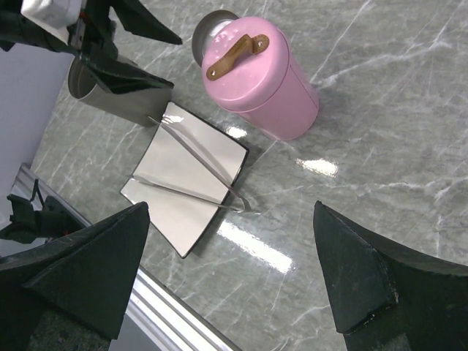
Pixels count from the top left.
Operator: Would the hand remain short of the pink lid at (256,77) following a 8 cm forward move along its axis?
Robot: Yes
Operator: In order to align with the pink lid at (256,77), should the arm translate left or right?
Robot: Right
